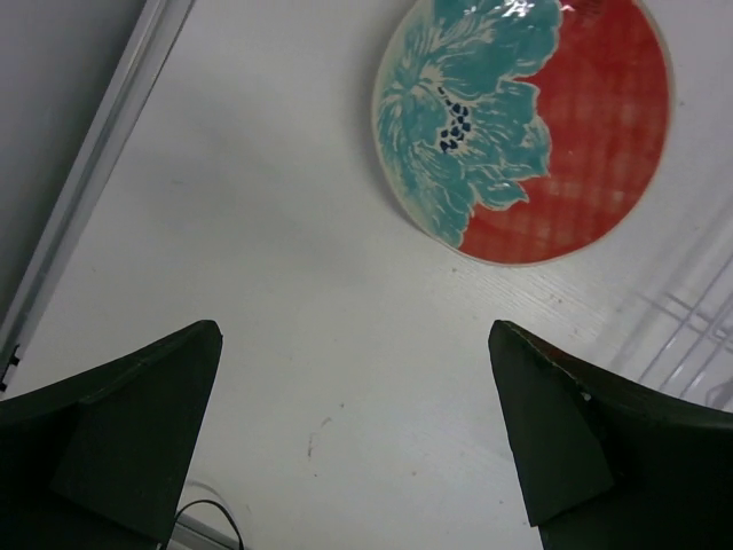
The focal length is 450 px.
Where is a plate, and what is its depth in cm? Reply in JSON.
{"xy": [520, 111], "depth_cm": 33.0}
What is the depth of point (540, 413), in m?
0.105
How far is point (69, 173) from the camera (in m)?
0.367
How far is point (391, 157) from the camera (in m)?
0.317
